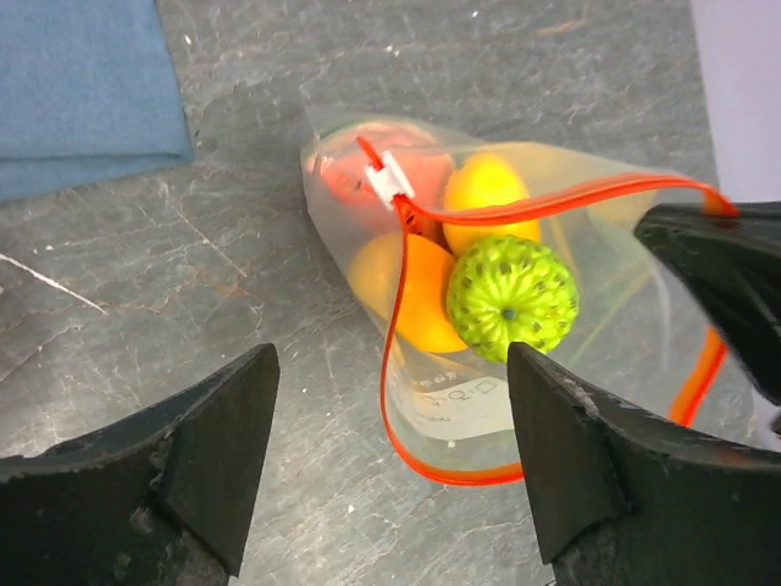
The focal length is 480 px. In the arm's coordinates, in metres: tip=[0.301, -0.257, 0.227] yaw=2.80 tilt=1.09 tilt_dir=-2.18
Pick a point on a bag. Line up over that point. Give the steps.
Bag: pixel (472, 244)
Spot straight below the gripper: (255, 359)
Error right in the image ≈ 0.099 m
Error up in the image ≈ 0.065 m
Image right, in the arm's axes = (cos(yaw), sin(yaw)) = (cos(2.80), sin(2.80)) = (-0.942, 0.335)
Image up, in the arm's axes = (-sin(yaw), cos(yaw)) = (-0.335, -0.942)
Move = error right × image right + error up × image up = 0.099 × (-0.942, 0.335) + 0.065 × (-0.335, -0.942) = (-0.115, -0.028) m
Target = tip + move = (0.301, -0.257) + (-0.115, -0.028) = (0.186, -0.285) m
Length of the move = √((-0.115)² + (-0.028)²) = 0.118 m
Lined up already (within 0.02 m)? 0.118 ≥ 0.02, so no
